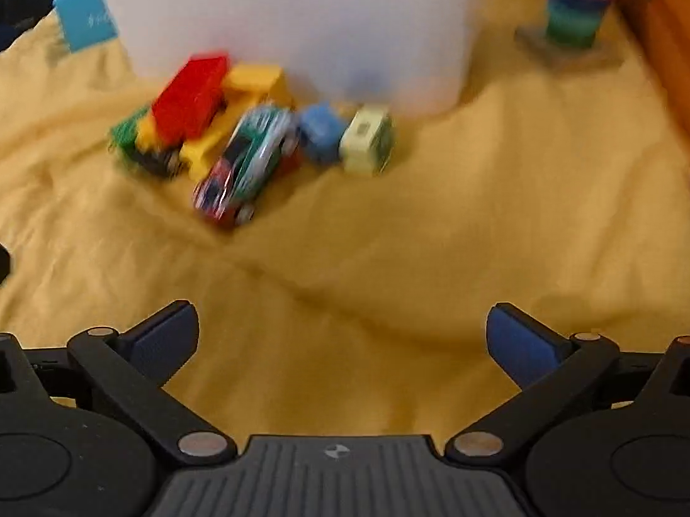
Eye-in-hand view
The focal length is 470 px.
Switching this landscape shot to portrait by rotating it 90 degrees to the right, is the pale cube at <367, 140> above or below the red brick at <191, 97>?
below
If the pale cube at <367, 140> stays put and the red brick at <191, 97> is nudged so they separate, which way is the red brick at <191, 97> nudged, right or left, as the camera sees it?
left
